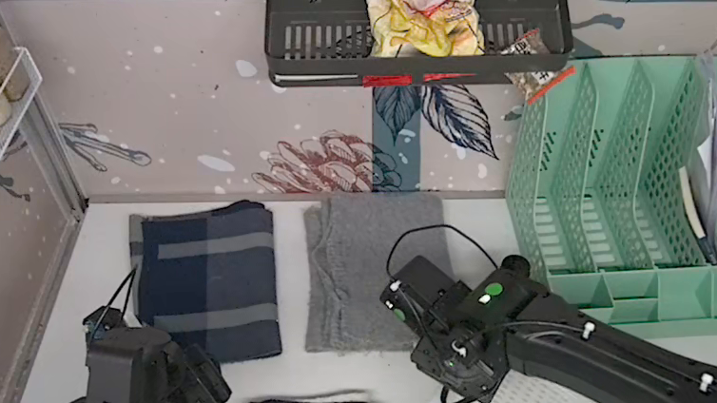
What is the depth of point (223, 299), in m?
1.075
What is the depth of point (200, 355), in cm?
70.9
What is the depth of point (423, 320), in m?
0.681
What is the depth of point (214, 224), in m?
1.185
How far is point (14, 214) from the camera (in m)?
1.129
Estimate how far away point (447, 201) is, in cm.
122.7
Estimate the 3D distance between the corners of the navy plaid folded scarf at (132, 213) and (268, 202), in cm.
22.9
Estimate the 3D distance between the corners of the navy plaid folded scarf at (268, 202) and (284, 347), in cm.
29.0
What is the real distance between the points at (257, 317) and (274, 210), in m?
0.230
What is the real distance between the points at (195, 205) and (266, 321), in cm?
29.7
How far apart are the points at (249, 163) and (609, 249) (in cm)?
63.8
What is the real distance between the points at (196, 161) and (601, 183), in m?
0.716
